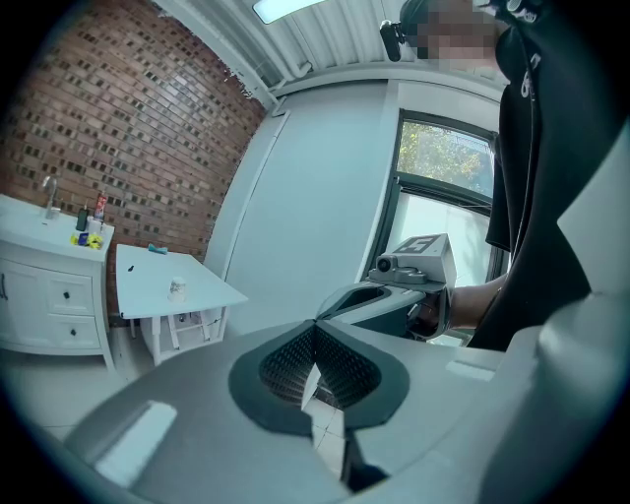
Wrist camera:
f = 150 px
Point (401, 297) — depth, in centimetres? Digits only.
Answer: 12.3
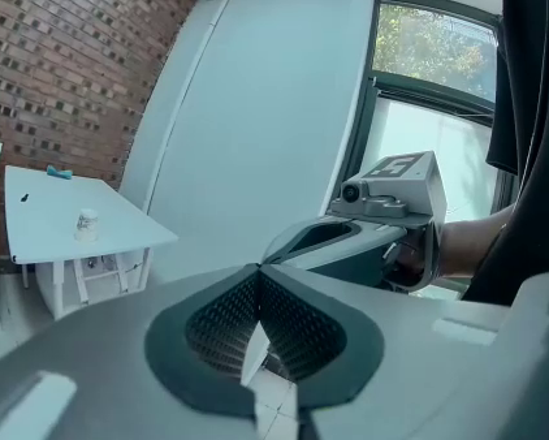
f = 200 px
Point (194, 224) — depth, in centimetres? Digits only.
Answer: 98.5
